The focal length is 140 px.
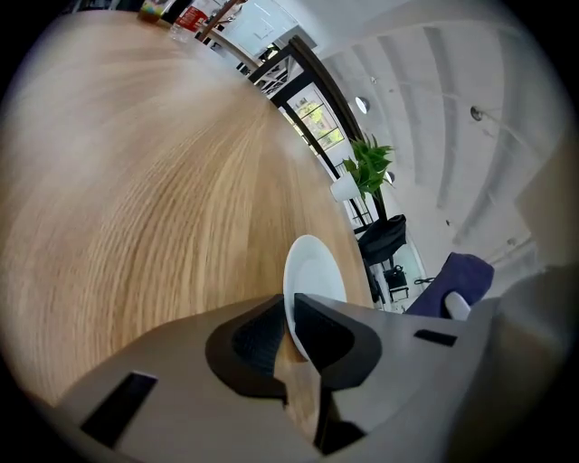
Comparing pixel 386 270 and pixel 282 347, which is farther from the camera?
pixel 386 270

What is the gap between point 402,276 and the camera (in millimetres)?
2401

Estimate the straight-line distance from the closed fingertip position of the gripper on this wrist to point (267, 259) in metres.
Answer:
0.04

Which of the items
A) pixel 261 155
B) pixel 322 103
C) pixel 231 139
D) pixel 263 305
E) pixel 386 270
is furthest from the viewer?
pixel 322 103

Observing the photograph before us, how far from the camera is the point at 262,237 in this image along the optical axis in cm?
12.1

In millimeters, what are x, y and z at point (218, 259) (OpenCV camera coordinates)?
(-44, 19, 80)

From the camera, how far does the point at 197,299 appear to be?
0.06 meters

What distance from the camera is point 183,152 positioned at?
80 mm

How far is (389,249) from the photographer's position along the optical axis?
1.08 metres

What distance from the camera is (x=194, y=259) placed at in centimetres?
6.7

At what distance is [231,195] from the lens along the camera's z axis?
107mm

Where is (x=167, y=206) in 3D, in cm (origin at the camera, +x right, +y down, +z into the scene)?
(-6.9, -1.3, 6.3)

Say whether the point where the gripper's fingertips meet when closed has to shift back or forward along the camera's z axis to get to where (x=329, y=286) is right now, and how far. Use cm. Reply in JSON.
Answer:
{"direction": "forward", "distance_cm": 6.9}

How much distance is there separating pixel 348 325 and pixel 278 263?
0.08 m

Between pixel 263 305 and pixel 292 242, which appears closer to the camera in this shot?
pixel 263 305

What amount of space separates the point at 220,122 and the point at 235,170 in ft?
0.24

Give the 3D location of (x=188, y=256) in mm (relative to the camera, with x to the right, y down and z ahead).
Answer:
(-55, 15, 65)

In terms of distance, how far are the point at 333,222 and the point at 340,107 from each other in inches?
22.72

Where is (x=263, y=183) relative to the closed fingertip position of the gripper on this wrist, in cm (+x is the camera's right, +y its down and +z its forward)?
(-3.6, -10.7, 4.4)

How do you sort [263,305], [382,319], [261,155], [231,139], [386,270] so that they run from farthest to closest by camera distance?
[386,270], [261,155], [231,139], [263,305], [382,319]

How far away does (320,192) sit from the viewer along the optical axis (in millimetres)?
363

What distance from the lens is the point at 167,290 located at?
50 millimetres

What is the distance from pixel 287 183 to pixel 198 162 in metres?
0.14

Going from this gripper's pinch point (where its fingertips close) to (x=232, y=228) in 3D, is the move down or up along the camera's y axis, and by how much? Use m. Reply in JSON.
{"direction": "up", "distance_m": 0.054}

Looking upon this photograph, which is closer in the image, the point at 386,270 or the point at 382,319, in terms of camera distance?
the point at 382,319

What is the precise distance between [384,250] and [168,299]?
4.565 feet

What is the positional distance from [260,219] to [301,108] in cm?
646.5
